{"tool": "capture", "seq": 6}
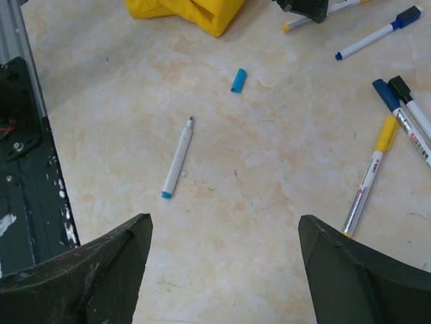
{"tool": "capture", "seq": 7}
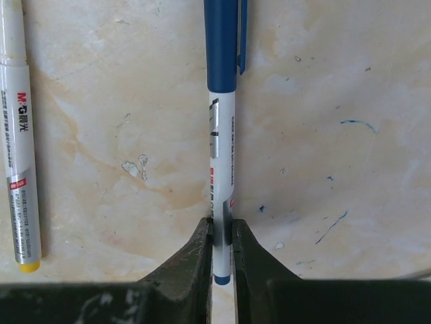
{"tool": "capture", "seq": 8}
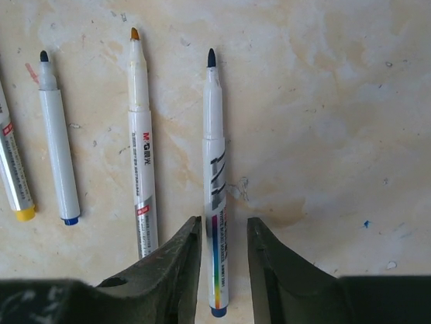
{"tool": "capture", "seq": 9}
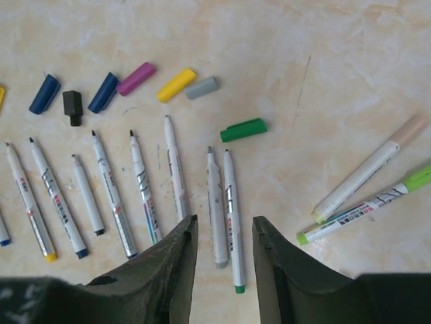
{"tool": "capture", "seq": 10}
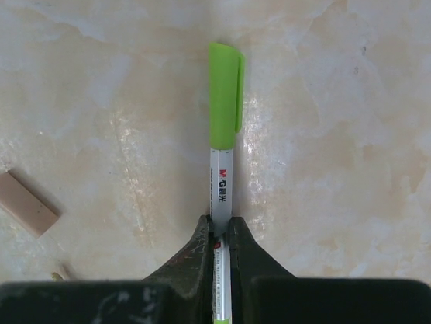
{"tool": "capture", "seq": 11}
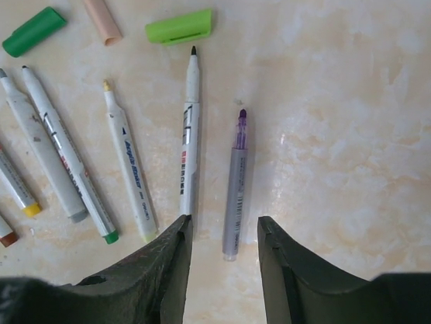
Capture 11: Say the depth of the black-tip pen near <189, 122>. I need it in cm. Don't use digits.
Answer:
twenty centimetres
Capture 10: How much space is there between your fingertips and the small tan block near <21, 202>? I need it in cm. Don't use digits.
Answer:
nine centimetres
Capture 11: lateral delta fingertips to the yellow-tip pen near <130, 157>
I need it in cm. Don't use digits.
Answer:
left by seven centimetres
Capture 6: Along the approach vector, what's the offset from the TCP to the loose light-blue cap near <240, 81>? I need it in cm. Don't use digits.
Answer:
twenty-seven centimetres
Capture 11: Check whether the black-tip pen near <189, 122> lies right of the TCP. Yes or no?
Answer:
no
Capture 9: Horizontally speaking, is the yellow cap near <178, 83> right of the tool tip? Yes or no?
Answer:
no
